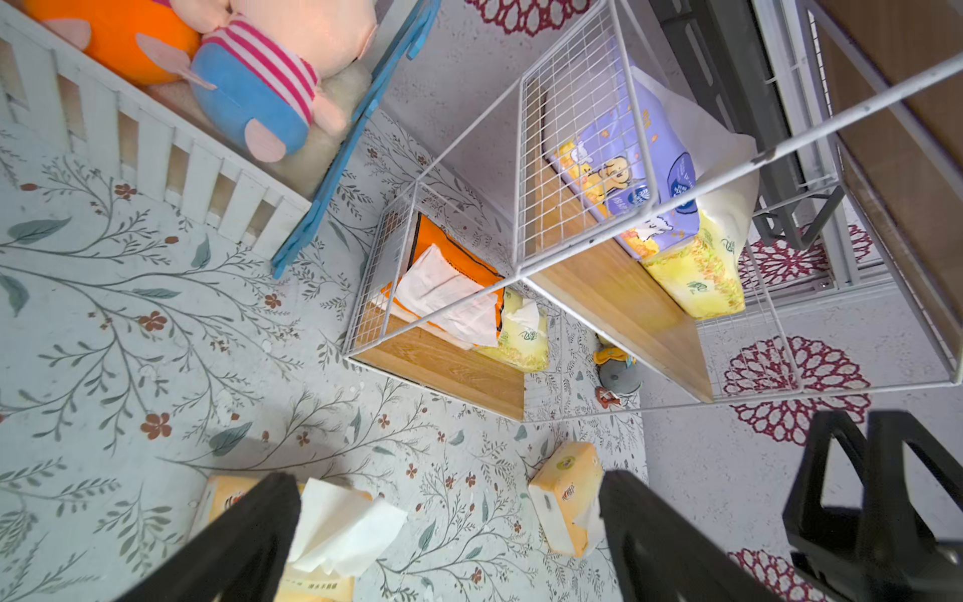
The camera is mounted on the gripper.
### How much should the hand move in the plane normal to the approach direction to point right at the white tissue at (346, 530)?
Aligning the claw with the white tissue at (346, 530) in the gripper's own frame takes 7.9 centimetres left and 15.7 centimetres down.

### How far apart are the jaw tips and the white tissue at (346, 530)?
The fingertips are 19.4 centimetres from the white tissue at (346, 530).

